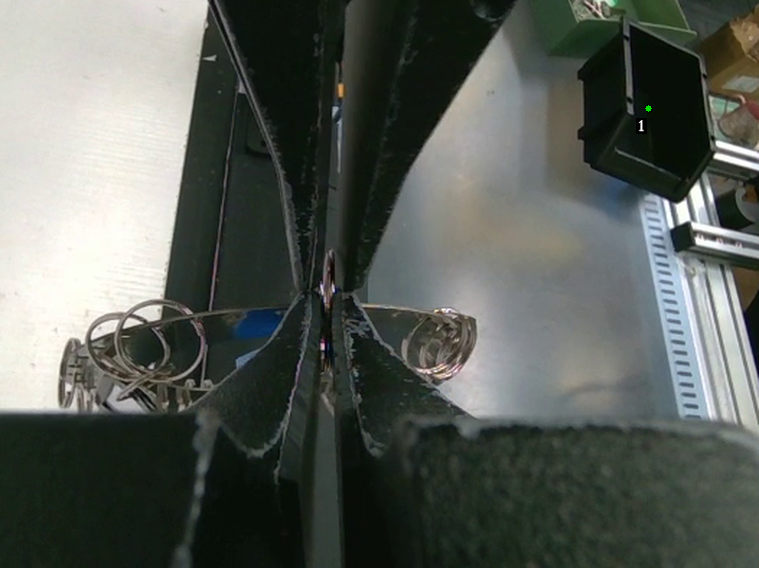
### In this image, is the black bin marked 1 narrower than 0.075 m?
Nope

